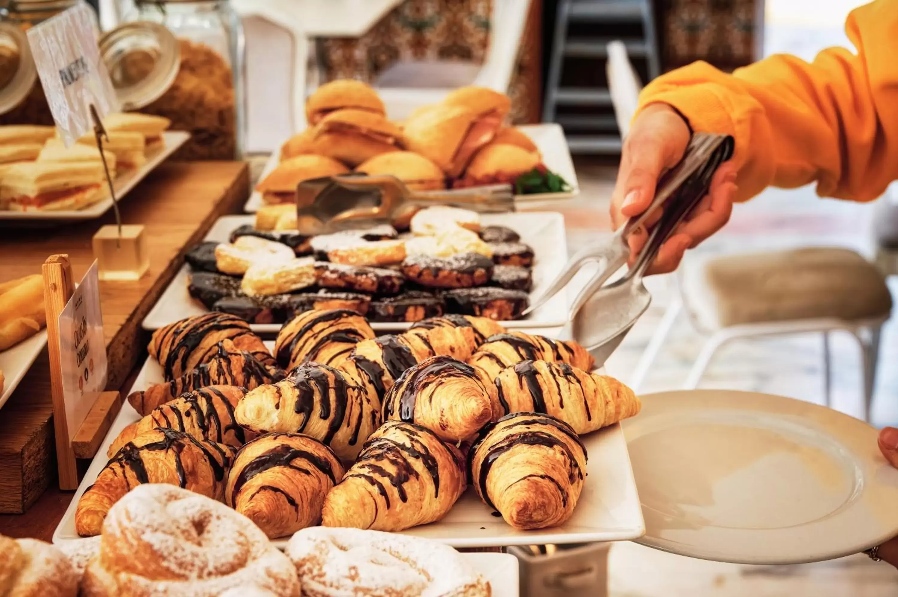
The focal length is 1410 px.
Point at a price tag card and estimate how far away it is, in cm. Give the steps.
Pixel: (83, 351)
Edges: (70, 439), (95, 261)
Span in pixels = sqrt((95 - 70)^2 + (439 - 261)^2) = 180 px
Actual span: about 12.5 cm
Distance from the camera = focal length * actual span / span in pixels = 1410 * 12.5 / 180 = 97.9 cm
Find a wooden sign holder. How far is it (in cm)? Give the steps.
Pixel: (104, 400)
Edges: (52, 255), (77, 487)
Span in pixels = sqrt((77 - 52)^2 + (487 - 255)^2) = 233 px
Actual span: about 15.7 cm
Distance from the camera = focal length * actual span / span in pixels = 1410 * 15.7 / 233 = 95.0 cm
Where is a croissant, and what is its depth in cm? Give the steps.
Pixel: (154, 469)
Edges: (78, 501), (227, 445)
Span in pixels = sqrt((227 - 78)^2 + (501 - 445)^2) = 159 px
Actual span: about 9.8 cm
Distance from the camera = focal length * actual span / span in pixels = 1410 * 9.8 / 159 = 86.9 cm
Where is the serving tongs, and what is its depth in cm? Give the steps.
Pixel: (629, 291)
Edges: (575, 339), (718, 135)
Span in pixels = sqrt((718 - 575)^2 + (339 - 135)^2) = 249 px
Actual span: about 19.9 cm
Distance from the camera = focal length * actual span / span in pixels = 1410 * 19.9 / 249 = 112.7 cm
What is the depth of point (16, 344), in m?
1.014
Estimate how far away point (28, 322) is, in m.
1.021
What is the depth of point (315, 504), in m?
0.855
